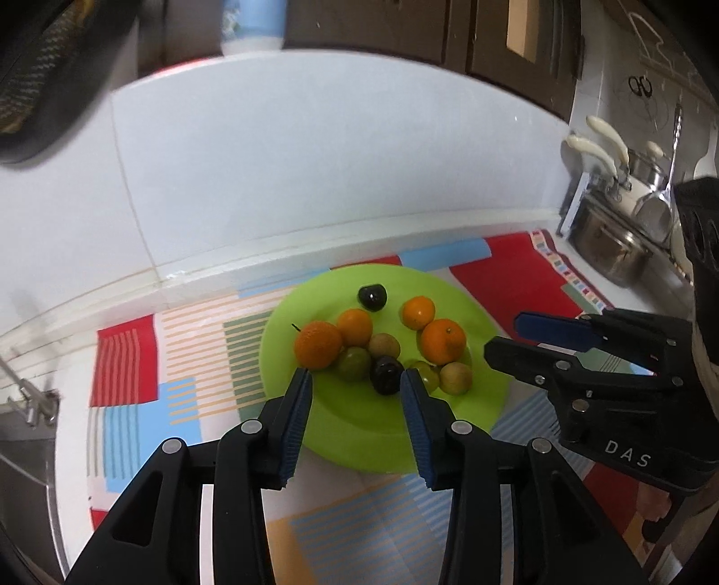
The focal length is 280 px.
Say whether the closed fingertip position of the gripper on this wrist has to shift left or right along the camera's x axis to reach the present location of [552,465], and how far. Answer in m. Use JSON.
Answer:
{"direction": "right", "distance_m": 0.055}

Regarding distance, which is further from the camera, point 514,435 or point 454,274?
point 454,274

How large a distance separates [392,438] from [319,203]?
8.93 inches

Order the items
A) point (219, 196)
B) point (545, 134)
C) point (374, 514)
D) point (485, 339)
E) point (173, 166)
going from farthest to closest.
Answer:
point (545, 134), point (485, 339), point (219, 196), point (173, 166), point (374, 514)

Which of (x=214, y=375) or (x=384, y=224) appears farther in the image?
(x=384, y=224)

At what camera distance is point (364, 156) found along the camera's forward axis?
24.9 cm

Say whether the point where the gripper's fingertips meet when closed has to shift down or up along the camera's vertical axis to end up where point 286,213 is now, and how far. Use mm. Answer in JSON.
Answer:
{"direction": "up", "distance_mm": 127}

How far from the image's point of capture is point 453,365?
0.209 meters

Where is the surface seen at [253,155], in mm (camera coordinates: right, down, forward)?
(-90, -131, 205)

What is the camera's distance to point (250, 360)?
231mm

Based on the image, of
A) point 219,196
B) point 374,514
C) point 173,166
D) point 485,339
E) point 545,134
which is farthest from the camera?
point 545,134

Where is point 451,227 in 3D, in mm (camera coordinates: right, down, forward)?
(128, -106, 347)

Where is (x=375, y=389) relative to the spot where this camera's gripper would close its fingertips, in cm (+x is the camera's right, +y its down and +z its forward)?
(1.5, 3.0, 7.6)

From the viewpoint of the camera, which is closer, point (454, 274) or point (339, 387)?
point (339, 387)

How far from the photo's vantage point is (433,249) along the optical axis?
1.144 ft

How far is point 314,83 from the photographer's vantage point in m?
0.178

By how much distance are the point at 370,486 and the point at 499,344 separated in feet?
0.422

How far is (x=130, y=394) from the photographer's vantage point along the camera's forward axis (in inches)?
7.24

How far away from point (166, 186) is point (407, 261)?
27.4 centimetres

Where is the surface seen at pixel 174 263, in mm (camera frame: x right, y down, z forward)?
(-187, -43, 237)

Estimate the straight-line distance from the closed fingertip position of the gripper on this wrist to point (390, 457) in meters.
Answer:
0.080

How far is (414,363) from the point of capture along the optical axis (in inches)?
8.91

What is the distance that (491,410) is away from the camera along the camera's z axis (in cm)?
18.9

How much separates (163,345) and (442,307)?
28.9cm

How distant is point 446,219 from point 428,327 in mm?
186

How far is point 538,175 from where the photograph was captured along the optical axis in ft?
1.195

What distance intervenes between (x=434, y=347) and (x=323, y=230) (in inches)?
6.65
